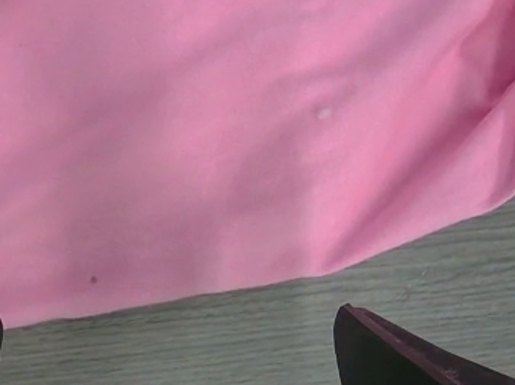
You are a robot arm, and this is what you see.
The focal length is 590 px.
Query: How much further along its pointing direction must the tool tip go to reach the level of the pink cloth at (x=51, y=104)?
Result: 8.4 cm in the pointing direction.
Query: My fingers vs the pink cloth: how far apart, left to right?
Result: Roughly 4.0 cm left.
